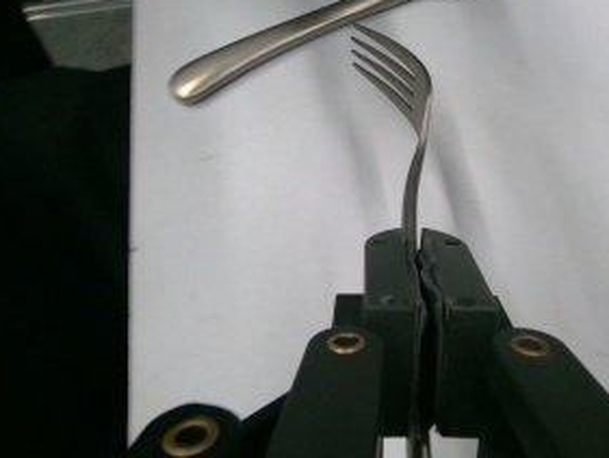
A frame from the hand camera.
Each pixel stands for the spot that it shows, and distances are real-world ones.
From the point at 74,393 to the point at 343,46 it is twenty-one centimetres.
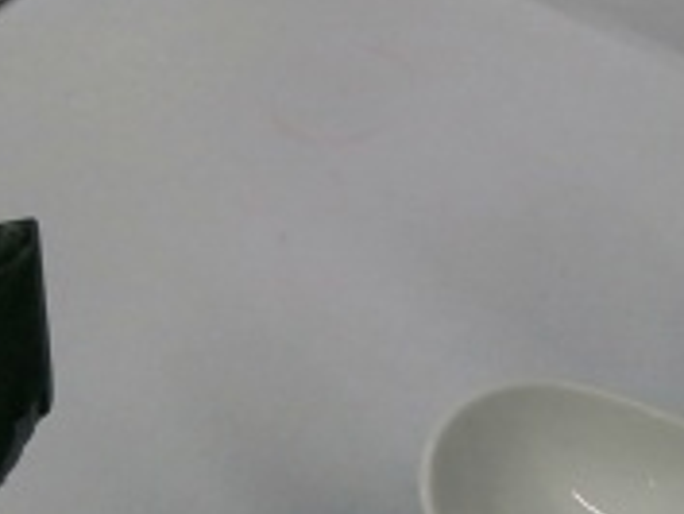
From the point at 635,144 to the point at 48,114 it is sixteen centimetres.
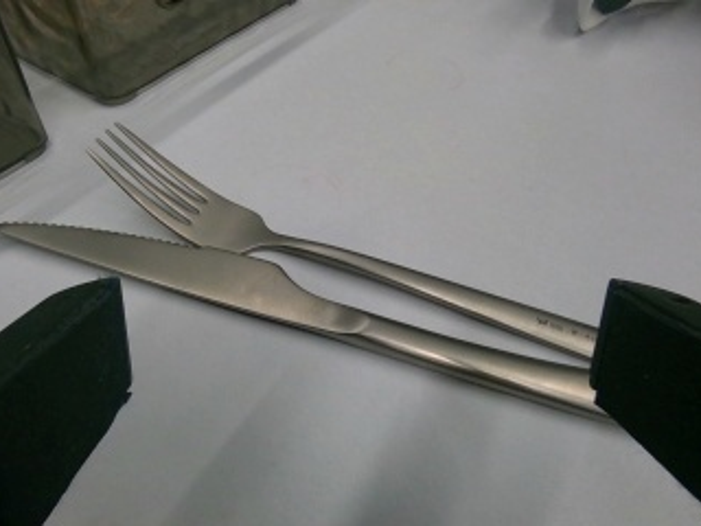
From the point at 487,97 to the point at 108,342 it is twenty-two centimetres.
